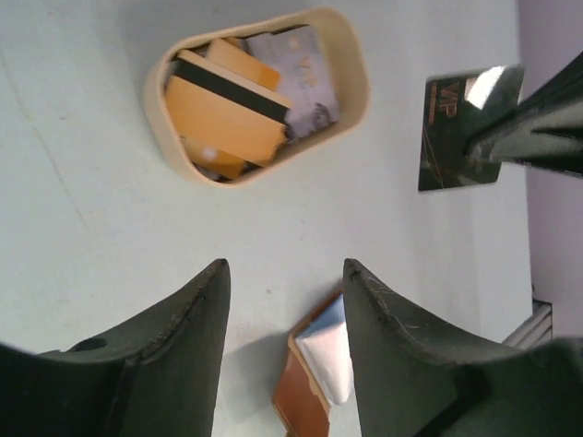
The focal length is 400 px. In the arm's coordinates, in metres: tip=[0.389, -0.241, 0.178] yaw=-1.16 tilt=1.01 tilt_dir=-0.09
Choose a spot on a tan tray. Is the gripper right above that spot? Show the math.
Tan tray: pixel (355, 67)
Where the gripper would land: (145, 237)
Offset right in the picture ≈ 0.175 m
Offset up in the picture ≈ 0.144 m
Picture right, in the arm's axes = (cos(yaw), sin(yaw)) = (cos(-1.16), sin(-1.16)) = (0.399, -0.917)
Picture up, in the arm's axes = (-sin(yaw), cos(yaw)) = (0.917, 0.399)
Move = offset right · picture right + offset up · picture up = 0.175 · (0.399, -0.917) + 0.144 · (0.917, 0.399) = (0.202, -0.103) m
New position = tip + move = (0.389, -0.241) + (0.202, -0.103) = (0.591, -0.344) m
Distance to move = √(0.202² + (-0.103)²) = 0.227 m
Lined up (within 0.02 m)? 0.227 ≥ 0.02, so no
